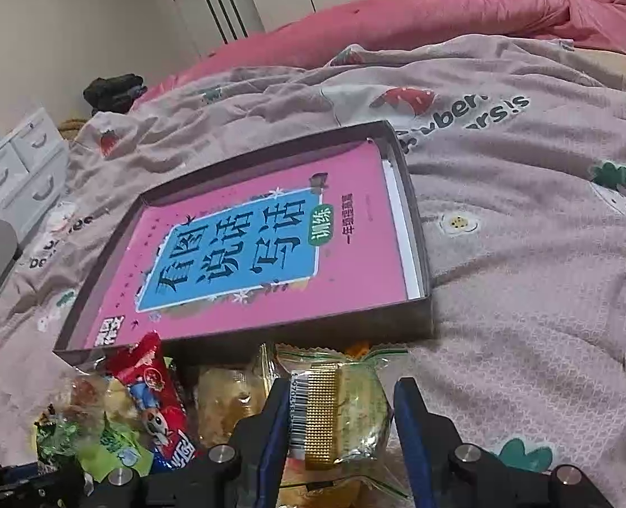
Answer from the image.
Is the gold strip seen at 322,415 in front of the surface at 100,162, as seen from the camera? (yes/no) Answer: Yes
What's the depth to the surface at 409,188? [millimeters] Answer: 227 mm
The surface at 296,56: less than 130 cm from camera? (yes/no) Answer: Yes
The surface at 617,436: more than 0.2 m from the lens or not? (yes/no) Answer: No
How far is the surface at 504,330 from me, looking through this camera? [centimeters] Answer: 14.8 cm
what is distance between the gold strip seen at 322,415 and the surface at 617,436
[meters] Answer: 0.122 m
